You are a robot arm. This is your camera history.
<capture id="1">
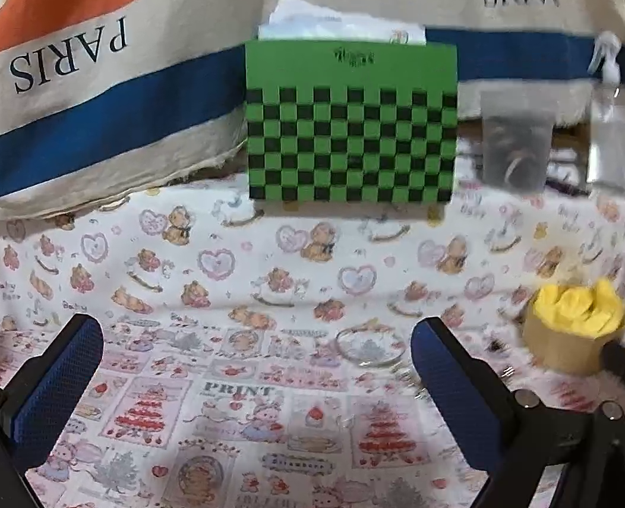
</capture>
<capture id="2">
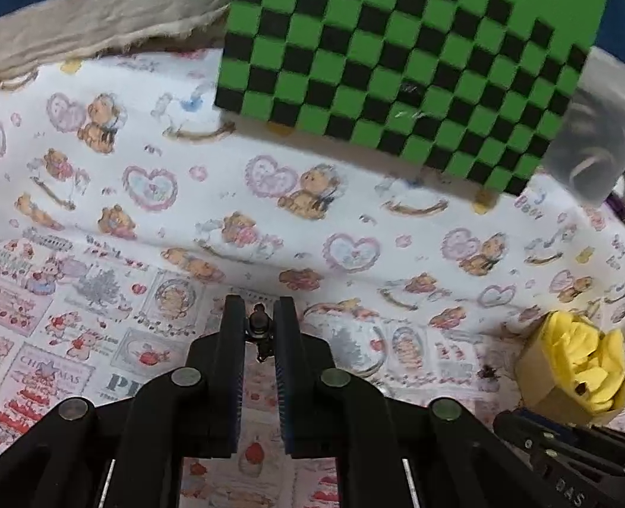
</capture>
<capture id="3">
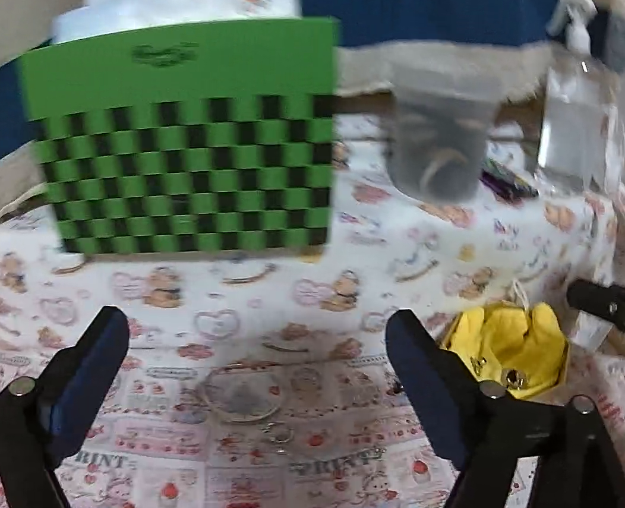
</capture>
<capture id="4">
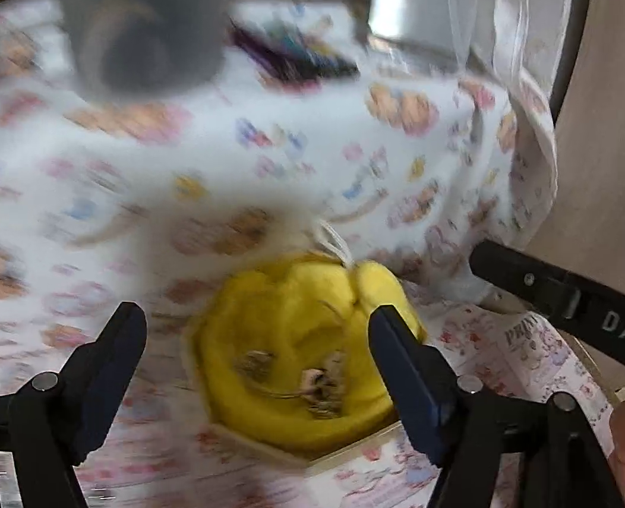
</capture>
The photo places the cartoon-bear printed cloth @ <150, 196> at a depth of 6 in.
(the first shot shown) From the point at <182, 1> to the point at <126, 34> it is 2 in.
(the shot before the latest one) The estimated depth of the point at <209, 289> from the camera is 10 in.
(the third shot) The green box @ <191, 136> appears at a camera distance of 7 in.
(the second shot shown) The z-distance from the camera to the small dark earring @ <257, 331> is 5 in.
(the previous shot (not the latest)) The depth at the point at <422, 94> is 9 in.
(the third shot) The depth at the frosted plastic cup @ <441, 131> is 10 in.
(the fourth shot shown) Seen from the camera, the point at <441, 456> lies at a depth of 3 in.
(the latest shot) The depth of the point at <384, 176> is 8 in.
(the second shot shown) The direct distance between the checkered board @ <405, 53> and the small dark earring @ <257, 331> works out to 5 in.
